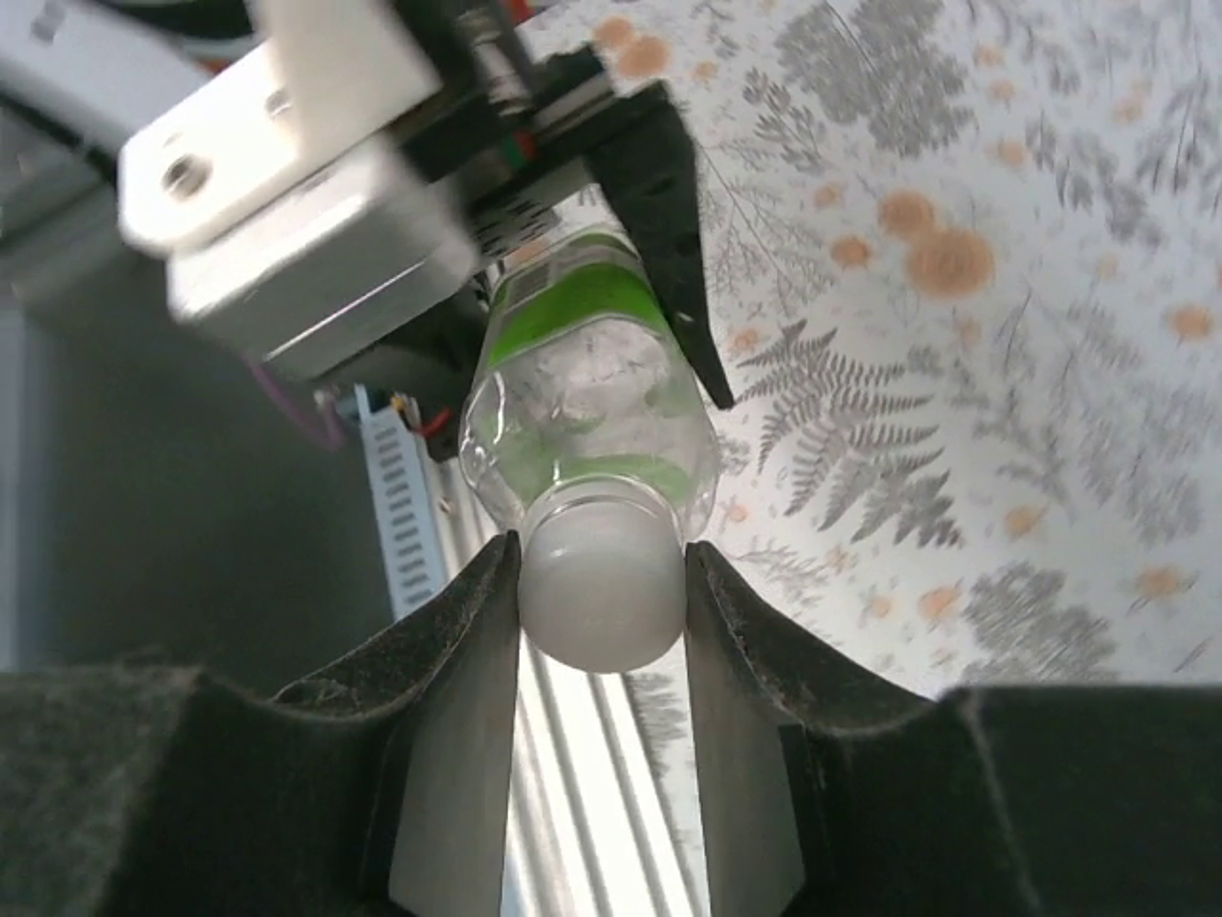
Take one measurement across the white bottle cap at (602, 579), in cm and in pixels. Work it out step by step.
True size ~ 3.5 cm
Endpoints: (602, 493), (602, 673)
Apparent size = 673 - 493 = 180 px
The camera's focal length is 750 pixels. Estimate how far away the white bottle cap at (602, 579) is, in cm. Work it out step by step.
Distance = focal length * true size / apparent size = 750 * 3.5 / 180 = 14.6 cm
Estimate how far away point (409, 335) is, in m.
0.19
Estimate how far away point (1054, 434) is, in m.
0.38
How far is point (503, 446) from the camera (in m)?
0.17
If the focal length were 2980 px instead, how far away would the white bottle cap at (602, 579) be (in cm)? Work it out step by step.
Distance = focal length * true size / apparent size = 2980 * 3.5 / 180 = 57.9 cm
